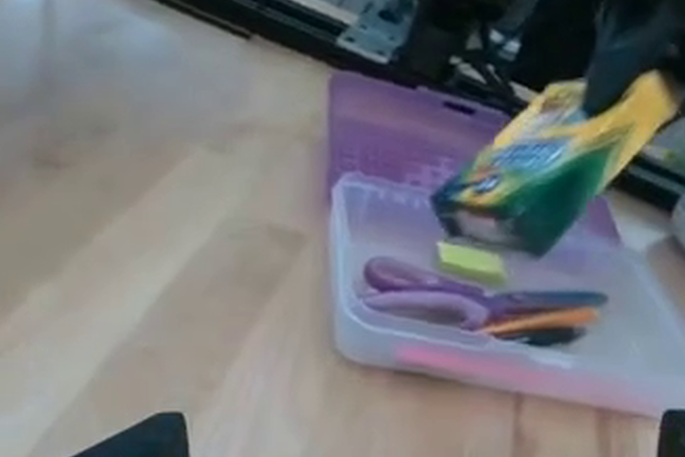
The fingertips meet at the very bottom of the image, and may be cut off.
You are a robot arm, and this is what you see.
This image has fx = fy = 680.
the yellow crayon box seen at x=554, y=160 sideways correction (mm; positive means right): +76
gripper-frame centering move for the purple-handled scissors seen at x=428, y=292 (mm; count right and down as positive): [+23, +55]
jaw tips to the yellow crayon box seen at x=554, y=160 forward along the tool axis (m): 0.225
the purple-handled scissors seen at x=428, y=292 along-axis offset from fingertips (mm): 264
